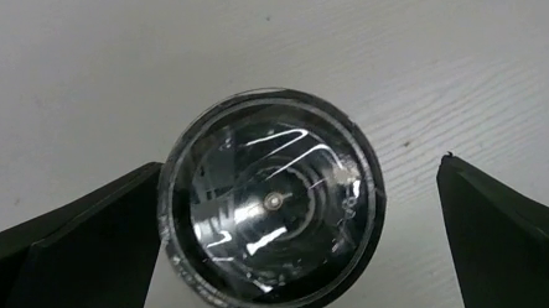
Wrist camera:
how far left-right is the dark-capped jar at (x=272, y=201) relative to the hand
left 0.8 centimetres
